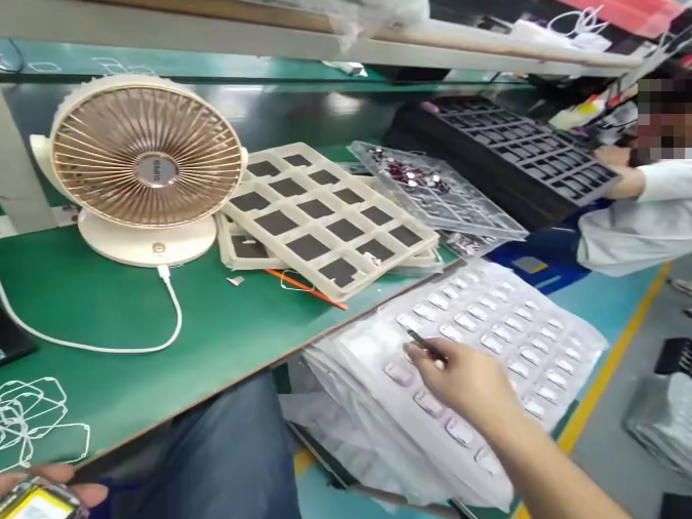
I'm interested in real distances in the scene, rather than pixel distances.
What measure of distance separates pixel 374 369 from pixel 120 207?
1.362 feet

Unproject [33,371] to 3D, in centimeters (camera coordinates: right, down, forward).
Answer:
(-25.5, 12.1, 20.0)

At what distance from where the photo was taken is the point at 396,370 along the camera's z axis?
18.86 inches

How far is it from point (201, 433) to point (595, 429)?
186.3cm

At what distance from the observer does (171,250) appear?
33.7 centimetres

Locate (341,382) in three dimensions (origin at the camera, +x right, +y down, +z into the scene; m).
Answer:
(-0.005, 0.259, 0.502)

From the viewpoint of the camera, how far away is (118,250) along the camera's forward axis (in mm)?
310

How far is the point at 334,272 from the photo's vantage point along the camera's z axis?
0.40 meters

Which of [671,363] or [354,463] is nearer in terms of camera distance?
[354,463]

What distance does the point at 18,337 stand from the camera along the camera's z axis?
0.675 feet

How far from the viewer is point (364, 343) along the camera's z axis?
49.0 cm

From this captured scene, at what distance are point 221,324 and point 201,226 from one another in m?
0.17

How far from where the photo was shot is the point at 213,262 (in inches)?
14.50

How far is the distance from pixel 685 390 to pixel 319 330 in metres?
2.29

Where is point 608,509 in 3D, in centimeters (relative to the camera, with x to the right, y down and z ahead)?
(21.1, 27.2, 29.7)

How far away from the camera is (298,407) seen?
0.85m

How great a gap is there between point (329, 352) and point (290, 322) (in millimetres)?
151

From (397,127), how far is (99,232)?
758mm

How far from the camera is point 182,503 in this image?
0.30m
